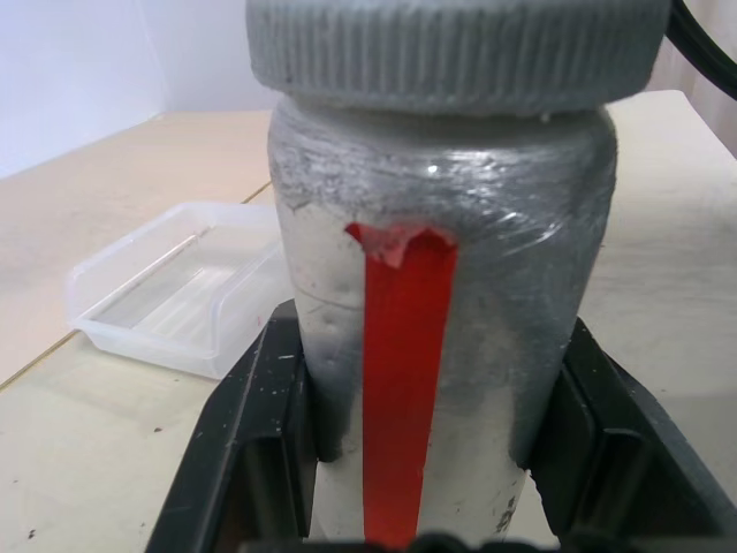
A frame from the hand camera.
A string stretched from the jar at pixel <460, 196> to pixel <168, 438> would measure 18 cm.
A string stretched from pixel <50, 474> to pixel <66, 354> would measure 9 cm.
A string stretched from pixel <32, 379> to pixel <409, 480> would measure 25 cm.
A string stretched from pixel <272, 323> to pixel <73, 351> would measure 23 cm.
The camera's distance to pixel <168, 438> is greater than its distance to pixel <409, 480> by 12 cm.
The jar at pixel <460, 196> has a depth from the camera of 5 cm.
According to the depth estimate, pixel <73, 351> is 25 cm from the camera.
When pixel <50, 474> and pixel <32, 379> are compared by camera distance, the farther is pixel <32, 379>.
